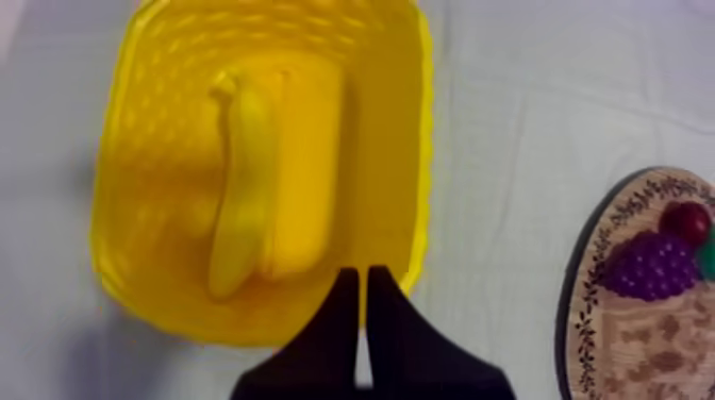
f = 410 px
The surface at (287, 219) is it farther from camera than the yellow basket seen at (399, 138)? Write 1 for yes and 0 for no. 1
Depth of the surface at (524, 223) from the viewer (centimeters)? 34.9 cm
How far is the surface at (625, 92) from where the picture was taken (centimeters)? 37.7 cm
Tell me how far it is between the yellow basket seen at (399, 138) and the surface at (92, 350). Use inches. 12.8 in
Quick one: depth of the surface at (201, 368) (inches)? 12.2 in
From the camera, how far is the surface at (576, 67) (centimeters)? 37.4 cm
